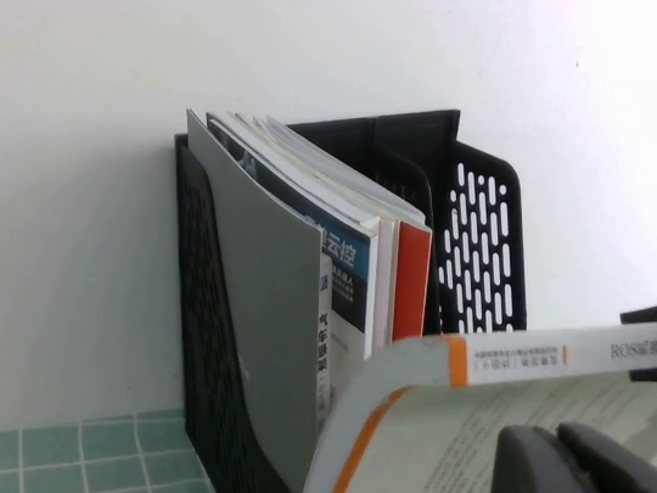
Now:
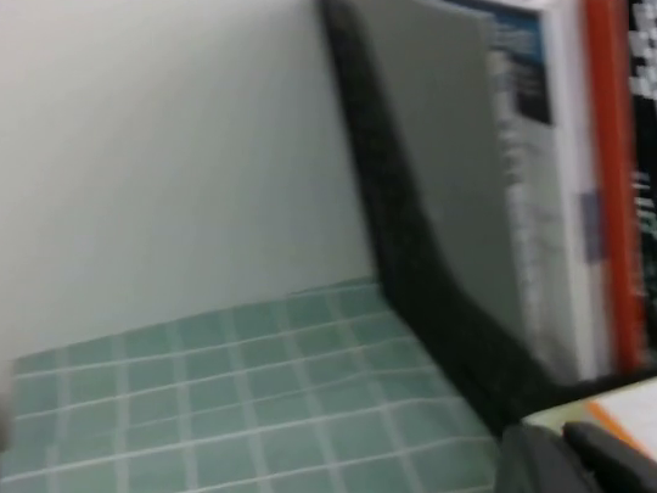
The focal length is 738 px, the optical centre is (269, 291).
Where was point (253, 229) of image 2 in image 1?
[67, 349]
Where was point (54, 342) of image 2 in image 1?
out of view
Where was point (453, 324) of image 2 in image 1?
[249, 479]
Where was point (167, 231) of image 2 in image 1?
out of view
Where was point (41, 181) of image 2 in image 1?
out of view
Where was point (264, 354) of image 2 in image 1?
[54, 483]
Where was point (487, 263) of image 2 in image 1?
[288, 432]
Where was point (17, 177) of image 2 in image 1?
out of view
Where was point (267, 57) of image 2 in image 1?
[113, 191]
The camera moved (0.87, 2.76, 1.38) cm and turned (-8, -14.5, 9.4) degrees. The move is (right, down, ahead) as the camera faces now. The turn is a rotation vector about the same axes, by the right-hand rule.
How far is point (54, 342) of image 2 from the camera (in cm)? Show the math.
Match in image 1: out of view, so can't triangulate
Depth by eye ≈ 65.2 cm
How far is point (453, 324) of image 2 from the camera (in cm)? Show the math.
Match in image 1: (249, 479)
Lens distortion: small
Without the rotation = (249, 479) rotated by (8, 14.5, -9.4) degrees = (459, 362)
Parallax in y = 362 - 324 = 38 px
Pixels from centre = 362 - 291 = 71 px
Depth = (focal length * move down - pixels from centre * move ahead) / parallax = (738 * 2.76 - 71 * 1.38) / 38 = (2036.88 - 97.98) / 38 = 1938.9 / 38 = 51.0 cm
